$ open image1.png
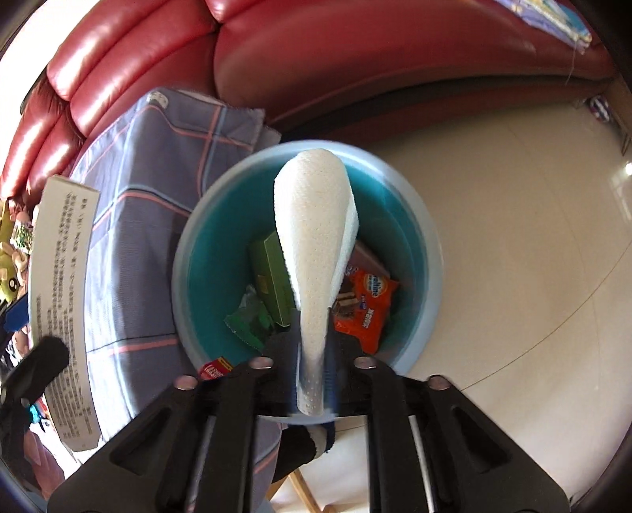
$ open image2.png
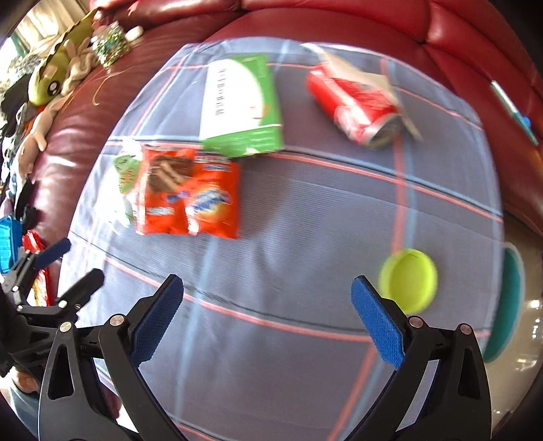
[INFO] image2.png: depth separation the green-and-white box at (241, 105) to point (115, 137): 0.060m
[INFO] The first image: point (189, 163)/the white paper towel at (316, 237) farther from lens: point (189, 163)
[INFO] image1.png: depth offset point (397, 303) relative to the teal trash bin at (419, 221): 0.115m
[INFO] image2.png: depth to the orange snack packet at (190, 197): 0.170m
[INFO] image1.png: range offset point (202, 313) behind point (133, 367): 0.079m
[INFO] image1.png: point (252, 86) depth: 0.302m
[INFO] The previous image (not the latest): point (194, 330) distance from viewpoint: 0.200m
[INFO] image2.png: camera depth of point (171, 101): 0.241m
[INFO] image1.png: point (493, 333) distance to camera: 0.450m
